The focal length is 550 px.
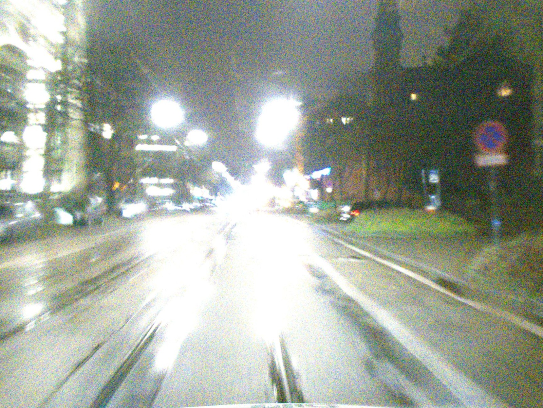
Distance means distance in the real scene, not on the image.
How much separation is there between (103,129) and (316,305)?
27.8 meters

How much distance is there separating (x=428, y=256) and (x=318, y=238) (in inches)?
296

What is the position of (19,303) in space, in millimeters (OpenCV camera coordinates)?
(-3769, 1410, 8173)

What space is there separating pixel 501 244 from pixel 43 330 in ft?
27.4

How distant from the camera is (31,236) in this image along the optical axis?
21852mm

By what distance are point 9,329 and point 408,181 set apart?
117ft

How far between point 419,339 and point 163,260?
28.2ft

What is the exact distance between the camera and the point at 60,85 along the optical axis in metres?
24.3

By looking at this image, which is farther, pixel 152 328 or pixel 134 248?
pixel 134 248

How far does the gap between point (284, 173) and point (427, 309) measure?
6500 centimetres

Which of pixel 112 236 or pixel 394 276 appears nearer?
pixel 394 276

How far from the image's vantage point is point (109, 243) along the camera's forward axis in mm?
18489

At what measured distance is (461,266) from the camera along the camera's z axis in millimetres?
12577

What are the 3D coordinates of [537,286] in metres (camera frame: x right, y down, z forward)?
(4.39, 1.29, 9.09)

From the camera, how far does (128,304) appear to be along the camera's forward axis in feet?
25.9

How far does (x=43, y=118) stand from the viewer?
84.0 ft

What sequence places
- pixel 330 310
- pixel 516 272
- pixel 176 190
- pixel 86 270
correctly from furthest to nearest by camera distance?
1. pixel 176 190
2. pixel 86 270
3. pixel 516 272
4. pixel 330 310

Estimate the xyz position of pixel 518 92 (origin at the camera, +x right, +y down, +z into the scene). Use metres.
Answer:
(4.77, -2.03, 10.60)

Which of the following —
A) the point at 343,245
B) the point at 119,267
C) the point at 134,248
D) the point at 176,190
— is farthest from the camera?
the point at 176,190

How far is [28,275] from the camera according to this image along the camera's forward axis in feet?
36.0

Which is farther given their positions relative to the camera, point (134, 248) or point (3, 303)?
point (134, 248)

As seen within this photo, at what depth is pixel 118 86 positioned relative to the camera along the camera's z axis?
33804 mm

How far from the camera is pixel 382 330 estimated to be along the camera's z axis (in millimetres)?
6644
